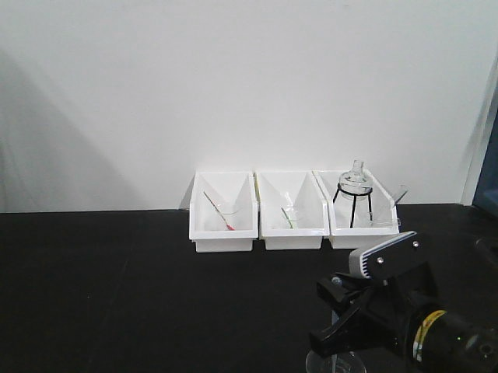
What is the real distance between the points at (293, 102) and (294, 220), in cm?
30.1
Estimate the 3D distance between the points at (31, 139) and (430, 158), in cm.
105.8
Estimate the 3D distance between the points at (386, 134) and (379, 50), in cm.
22.0
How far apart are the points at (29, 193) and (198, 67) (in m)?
0.572
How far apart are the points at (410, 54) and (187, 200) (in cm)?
68.6
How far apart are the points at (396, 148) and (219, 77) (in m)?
0.516
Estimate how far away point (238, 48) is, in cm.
91.0
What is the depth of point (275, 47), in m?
0.914
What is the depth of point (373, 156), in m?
1.046
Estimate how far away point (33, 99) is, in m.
0.936
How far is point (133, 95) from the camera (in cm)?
94.7
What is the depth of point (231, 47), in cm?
90.9
